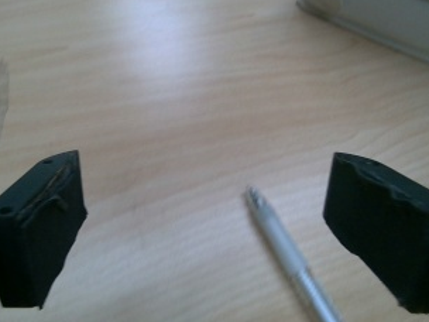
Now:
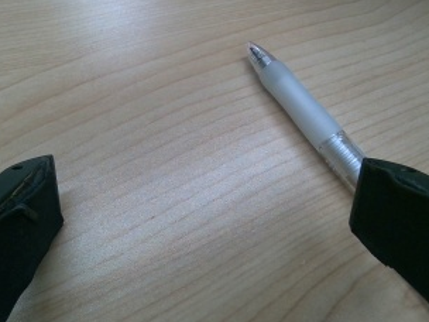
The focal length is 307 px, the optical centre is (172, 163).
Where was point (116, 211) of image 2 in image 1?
[143, 312]
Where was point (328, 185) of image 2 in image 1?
[296, 306]
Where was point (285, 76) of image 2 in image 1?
[271, 218]
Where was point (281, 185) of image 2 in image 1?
[260, 303]
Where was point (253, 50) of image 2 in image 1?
[251, 190]
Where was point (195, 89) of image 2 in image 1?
[206, 219]
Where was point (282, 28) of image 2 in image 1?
[279, 168]
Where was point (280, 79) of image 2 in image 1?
[267, 220]
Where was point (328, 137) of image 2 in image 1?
[297, 272]
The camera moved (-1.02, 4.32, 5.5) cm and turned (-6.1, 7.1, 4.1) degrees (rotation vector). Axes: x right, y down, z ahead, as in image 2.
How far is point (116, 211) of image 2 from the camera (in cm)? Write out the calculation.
Match in image 1: (143, 312)
Lens distortion: small
Corrected for the turn = (143, 312) rotated by (6.1, -7.1, -4.1) degrees = (116, 279)
Disparity in y = 279 − 211 = 68 px
Pixels from centre = 279 − 163 = 116 px
Depth = (focal length × move down − pixels from centre × move ahead) ÷ disparity = (307 × 4.32 − 116 × 5.5) ÷ 68 = (1326.24 − 638) ÷ 68 = 688.24 ÷ 68 = 10.1 cm
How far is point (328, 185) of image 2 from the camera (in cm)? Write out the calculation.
Match in image 1: (296, 306)
Lens distortion: small
Corrected for the turn = (296, 306) rotated by (6.1, -7.1, -4.1) degrees = (258, 256)
Disparity in y = 256 − 185 = 71 px
Pixels from centre = 256 − 163 = 93 px
Depth = (focal length × move down − pixels from centre × move ahead) ÷ disparity = (307 × 4.32 − 93 × 5.5) ÷ 71 = (1326.24 − 511.5) ÷ 71 = 814.74 ÷ 71 = 11.5 cm
